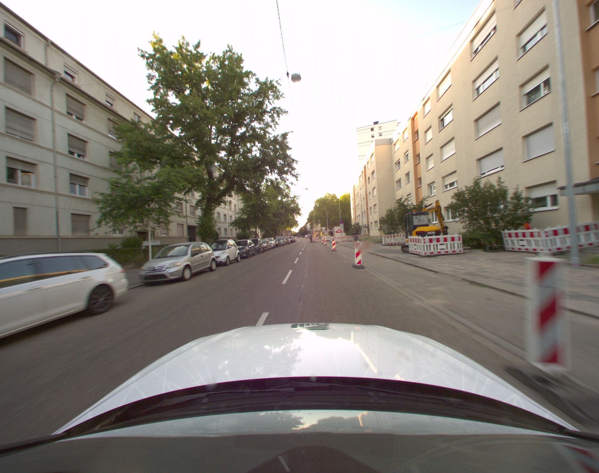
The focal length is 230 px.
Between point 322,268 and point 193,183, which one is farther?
point 193,183

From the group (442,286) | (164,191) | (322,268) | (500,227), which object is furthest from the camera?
(164,191)

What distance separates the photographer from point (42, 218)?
53.4 feet

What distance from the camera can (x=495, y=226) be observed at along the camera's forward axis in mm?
14660

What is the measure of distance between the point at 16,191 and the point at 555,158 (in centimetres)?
2975

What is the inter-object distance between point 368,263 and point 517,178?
9.98 metres

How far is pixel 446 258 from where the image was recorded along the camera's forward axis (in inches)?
438

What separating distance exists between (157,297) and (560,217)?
16769 mm

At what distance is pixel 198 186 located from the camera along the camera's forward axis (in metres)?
18.8

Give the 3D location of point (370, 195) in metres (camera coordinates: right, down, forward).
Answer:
(13.30, -7.67, 43.39)

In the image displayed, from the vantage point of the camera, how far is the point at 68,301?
15.4 ft

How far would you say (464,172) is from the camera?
57.8ft

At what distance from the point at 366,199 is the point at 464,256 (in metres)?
36.7

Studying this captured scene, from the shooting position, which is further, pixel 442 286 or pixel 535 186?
pixel 535 186

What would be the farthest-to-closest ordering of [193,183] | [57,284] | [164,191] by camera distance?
1. [193,183]
2. [164,191]
3. [57,284]

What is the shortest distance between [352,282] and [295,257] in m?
10.0

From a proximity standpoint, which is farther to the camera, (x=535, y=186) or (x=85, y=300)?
(x=535, y=186)

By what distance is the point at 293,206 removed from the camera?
213ft

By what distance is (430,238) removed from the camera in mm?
12326

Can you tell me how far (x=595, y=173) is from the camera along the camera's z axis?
9236 mm

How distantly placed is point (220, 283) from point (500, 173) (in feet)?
56.2

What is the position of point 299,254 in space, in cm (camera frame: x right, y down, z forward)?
(2, 149, 2006)

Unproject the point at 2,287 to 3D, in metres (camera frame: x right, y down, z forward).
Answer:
(-4.49, 0.77, 3.70)
